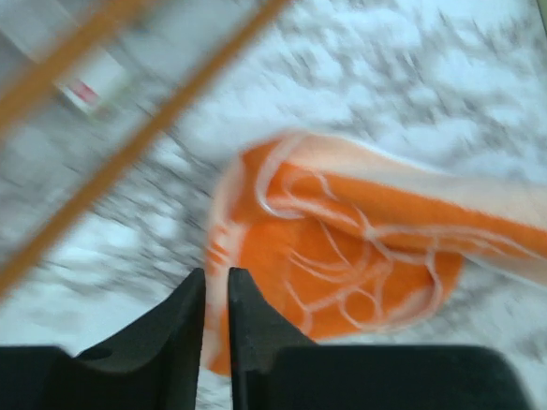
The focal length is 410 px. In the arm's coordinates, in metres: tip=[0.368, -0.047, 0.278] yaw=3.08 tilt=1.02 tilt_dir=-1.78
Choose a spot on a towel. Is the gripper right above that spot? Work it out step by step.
Towel: pixel (353, 228)
Going straight down, the gripper lands at: (163, 277)
Offset right in the image ≈ 0.185 m
Offset up in the image ≈ 0.049 m
Image right, in the arm's axes = (cos(yaw), sin(yaw)) = (cos(3.08), sin(3.08)) = (-0.998, 0.062)
Image up, in the arm's axes = (-sin(yaw), cos(yaw)) = (-0.062, -0.998)
Move = offset right × image right + offset up × image up = 0.185 × (-0.998, 0.062) + 0.049 × (-0.062, -0.998) = (-0.188, -0.037) m
New position = tip + move = (0.368, -0.047) + (-0.188, -0.037) = (0.180, -0.084) m
Length of the move = √((-0.188)² + (-0.037)²) = 0.192 m
Lined up (within 0.02 m)? 0.192 ≥ 0.02, so no
